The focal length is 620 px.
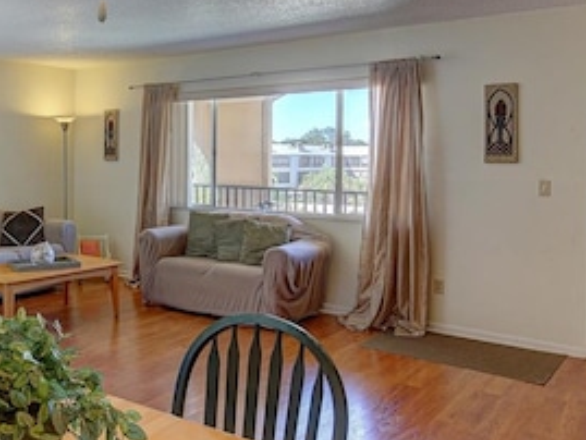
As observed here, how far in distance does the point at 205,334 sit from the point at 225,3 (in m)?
2.81

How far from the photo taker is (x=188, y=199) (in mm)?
6259

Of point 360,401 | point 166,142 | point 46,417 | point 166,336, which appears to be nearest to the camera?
point 46,417

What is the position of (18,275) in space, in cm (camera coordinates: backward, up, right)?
(-428, -42, -200)

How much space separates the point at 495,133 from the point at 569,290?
1123mm

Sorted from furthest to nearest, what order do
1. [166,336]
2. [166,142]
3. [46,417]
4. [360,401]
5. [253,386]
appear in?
[166,142]
[166,336]
[360,401]
[253,386]
[46,417]

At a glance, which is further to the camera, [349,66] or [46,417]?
[349,66]

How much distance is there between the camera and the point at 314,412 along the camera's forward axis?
5.18 ft

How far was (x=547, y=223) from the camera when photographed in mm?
4753

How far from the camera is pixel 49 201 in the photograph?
6613 millimetres

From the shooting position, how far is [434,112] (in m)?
5.00

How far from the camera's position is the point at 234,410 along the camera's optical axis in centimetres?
164

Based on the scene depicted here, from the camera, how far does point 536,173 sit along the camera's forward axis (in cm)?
475

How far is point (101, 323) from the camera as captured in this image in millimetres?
4782

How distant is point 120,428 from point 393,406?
2797 millimetres

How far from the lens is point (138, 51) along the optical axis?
18.6ft

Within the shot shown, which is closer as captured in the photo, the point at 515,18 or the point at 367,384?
the point at 367,384

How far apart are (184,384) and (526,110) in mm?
3765

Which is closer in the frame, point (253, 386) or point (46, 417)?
point (46, 417)

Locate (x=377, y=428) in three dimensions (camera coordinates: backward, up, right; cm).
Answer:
(-333, -99, 36)

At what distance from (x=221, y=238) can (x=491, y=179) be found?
2108mm

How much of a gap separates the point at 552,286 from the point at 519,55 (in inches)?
61.7

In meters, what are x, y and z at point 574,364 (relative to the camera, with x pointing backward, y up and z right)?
(-4.55, -0.87, 1.65)
